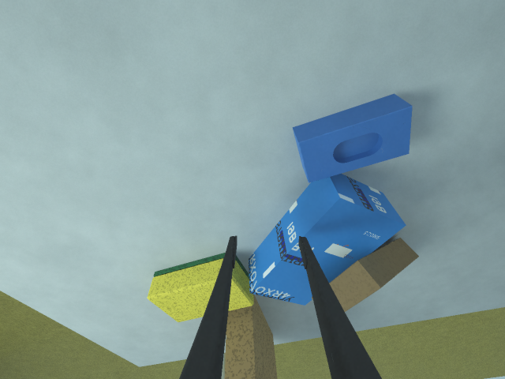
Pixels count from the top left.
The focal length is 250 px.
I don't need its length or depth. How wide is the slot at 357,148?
~0.02 m

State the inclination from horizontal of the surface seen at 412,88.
~0 deg

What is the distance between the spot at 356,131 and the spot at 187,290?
~0.21 m

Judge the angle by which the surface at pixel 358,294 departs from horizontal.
~58 deg

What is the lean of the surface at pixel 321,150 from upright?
~90 deg

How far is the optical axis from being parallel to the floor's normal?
~39 deg

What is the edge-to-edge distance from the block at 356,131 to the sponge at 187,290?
~0.12 m

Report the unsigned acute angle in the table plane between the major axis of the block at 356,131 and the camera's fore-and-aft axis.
~75 deg

